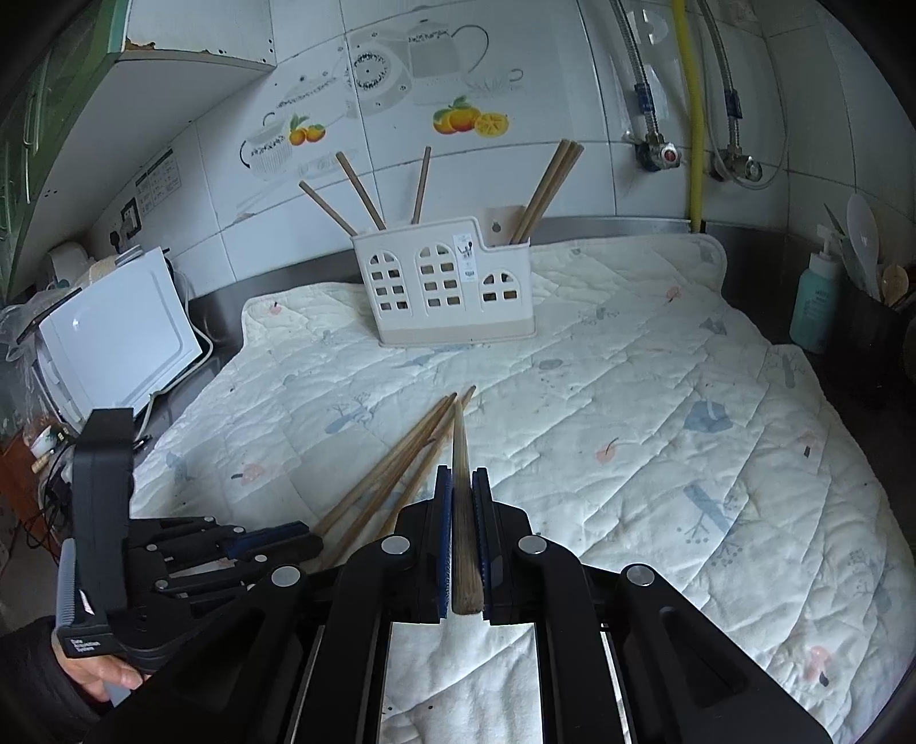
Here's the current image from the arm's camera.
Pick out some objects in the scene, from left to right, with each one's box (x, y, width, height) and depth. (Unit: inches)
1. white quilted mat: [133, 236, 783, 508], 9.6 in
2. white plastic basket: [352, 217, 183, 129], 14.5 in

